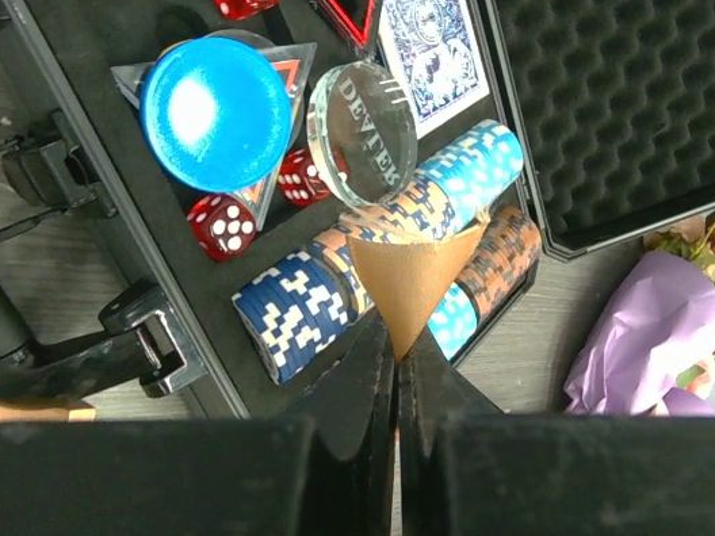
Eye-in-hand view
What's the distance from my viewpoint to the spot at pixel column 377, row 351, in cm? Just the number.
11.2
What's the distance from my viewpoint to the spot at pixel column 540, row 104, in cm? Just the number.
33.5
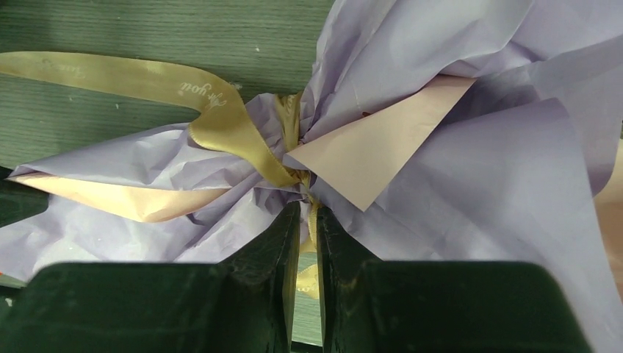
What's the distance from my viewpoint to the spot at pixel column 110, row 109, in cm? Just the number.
21.0
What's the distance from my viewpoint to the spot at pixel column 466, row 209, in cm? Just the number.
10.1
